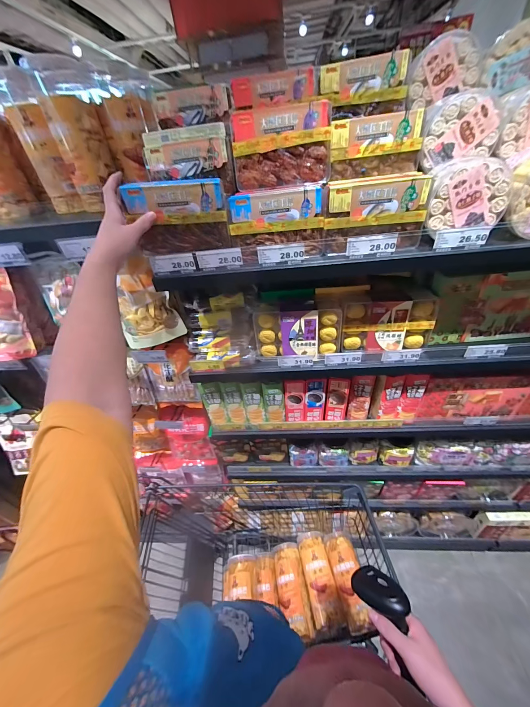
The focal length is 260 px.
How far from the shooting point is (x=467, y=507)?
1198 mm

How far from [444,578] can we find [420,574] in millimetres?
105

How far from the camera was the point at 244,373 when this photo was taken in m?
0.733

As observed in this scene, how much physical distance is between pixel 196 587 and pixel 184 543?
0.132 m

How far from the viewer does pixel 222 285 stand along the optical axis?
0.726 metres

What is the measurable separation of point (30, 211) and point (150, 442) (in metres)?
0.874

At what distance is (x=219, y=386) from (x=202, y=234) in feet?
1.442

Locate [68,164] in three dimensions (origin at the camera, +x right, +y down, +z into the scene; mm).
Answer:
(-435, -418, 582)

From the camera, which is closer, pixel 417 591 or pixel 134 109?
pixel 134 109

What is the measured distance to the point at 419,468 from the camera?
1.013m

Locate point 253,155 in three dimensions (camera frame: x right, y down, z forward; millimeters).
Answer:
(-23, -384, 511)

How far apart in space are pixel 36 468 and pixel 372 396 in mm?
796

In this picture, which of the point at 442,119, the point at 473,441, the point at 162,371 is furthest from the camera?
the point at 473,441

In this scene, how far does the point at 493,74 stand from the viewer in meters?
0.539

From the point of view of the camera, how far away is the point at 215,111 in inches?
24.22

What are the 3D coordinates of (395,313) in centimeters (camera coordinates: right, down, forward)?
(31.6, -9.7, 63.7)

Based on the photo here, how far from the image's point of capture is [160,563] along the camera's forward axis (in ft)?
2.812

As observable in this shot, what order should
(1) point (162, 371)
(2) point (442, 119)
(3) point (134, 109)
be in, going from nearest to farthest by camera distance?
(2) point (442, 119) < (3) point (134, 109) < (1) point (162, 371)

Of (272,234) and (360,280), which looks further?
(360,280)

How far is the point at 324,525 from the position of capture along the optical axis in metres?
1.208

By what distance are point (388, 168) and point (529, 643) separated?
6.145 feet

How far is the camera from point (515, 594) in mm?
1196

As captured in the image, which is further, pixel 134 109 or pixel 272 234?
pixel 134 109
